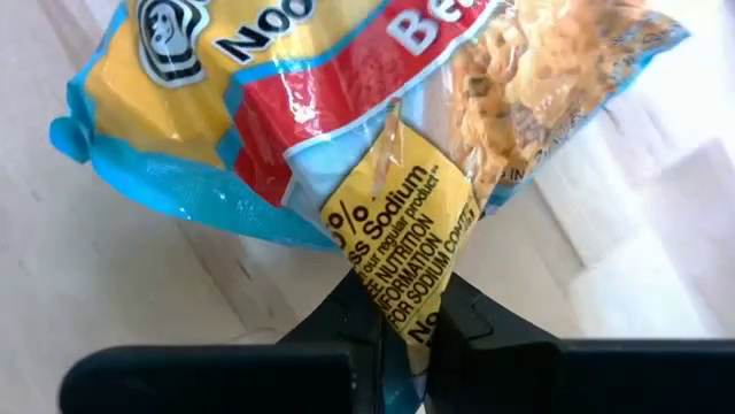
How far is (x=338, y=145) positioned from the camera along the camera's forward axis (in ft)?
0.219

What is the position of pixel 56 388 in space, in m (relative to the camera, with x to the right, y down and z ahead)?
(-0.092, 0.055, 0.111)

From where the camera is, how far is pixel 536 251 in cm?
13.3

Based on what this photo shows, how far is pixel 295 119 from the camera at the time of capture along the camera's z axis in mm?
67

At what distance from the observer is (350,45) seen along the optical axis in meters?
0.070

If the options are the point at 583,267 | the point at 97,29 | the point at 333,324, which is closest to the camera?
the point at 333,324

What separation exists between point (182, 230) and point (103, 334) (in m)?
0.039

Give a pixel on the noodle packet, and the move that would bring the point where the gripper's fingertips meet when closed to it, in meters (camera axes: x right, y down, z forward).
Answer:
(343, 104), offset (-0.014, -0.037, -0.041)

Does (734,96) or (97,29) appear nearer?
(97,29)

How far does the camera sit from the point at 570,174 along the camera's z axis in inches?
5.31

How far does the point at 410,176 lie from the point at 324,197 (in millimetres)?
16

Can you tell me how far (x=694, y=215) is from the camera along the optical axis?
142mm

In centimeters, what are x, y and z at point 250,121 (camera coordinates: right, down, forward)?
(-2.1, -1.6, 7.0)

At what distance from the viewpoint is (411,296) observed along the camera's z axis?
6.9cm

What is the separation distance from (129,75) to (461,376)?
8.9 cm

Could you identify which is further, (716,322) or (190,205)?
(716,322)

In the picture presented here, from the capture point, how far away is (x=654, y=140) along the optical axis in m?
0.140
